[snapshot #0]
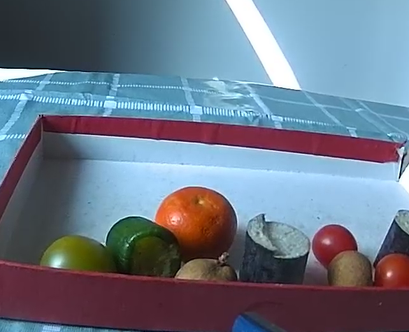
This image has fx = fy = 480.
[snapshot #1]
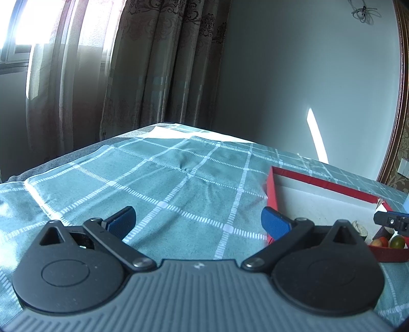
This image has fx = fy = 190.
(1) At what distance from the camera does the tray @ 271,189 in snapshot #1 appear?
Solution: 0.279 metres
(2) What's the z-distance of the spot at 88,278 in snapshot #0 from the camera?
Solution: 0.185 metres
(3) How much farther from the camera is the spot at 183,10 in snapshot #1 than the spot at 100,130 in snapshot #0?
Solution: 0.414 metres
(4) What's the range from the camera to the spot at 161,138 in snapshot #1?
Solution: 0.504 metres
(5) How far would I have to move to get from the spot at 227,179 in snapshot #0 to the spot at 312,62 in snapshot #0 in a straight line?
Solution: 0.878 metres
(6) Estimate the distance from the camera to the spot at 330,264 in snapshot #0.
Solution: 0.249 metres
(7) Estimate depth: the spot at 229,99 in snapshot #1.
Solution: 1.275 metres
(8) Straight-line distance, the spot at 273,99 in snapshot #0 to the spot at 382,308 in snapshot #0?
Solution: 0.435 metres
